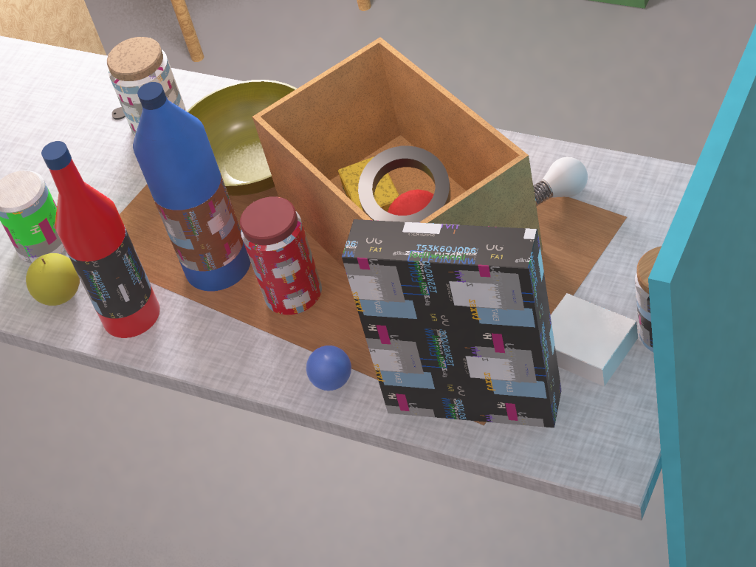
farther one between the bulb @ (562, 180) and the spot at (694, 349):
The bulb @ (562, 180).
3D distance between the spot at (539, 97) and the bulb @ (562, 180):
1.22 m.
the spot at (448, 365) ↔ the bottle @ (189, 192) distance:
0.39 m.
deeper of the spot at (539, 97) and the spot at (448, 365):
The spot at (539, 97).
measured distance the spot at (105, 379) to the spot at (694, 349):
1.59 m.
